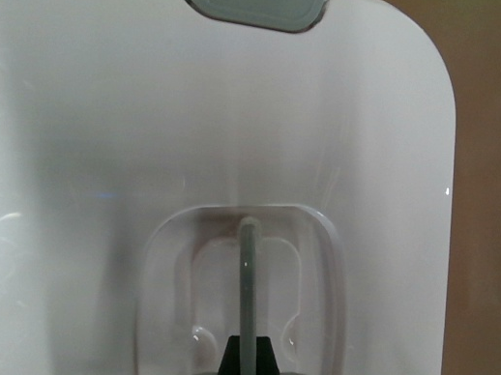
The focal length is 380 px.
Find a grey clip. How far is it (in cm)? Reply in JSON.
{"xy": [250, 0], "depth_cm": 17.7}
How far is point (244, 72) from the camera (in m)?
0.179
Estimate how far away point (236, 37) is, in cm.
17.5
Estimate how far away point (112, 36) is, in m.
0.161
